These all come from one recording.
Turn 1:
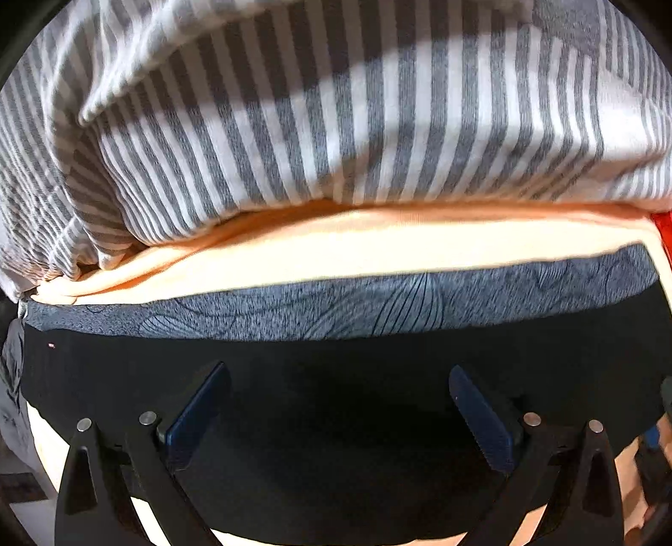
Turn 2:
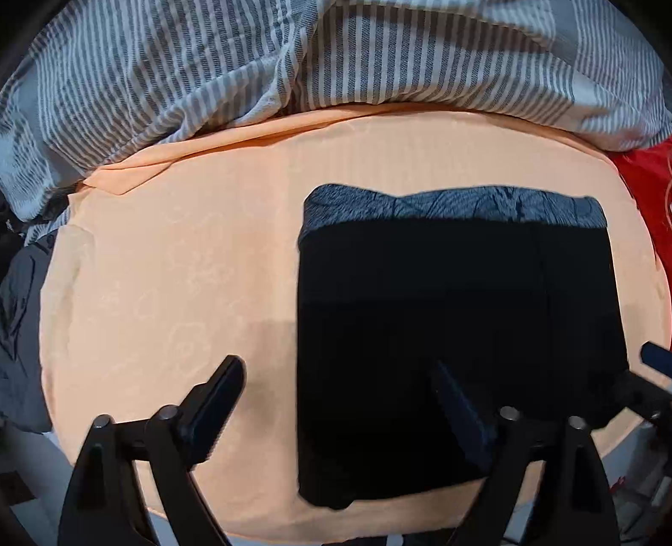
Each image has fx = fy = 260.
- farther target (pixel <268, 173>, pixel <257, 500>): Pixel <268, 173>.
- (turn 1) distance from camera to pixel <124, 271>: 0.209 metres.
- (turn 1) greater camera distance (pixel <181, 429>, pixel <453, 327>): Pixel <453, 327>.
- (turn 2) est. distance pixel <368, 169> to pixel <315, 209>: 0.133 metres.
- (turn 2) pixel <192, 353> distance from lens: 0.200 metres.
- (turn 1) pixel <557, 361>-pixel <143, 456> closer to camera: Pixel <143, 456>.
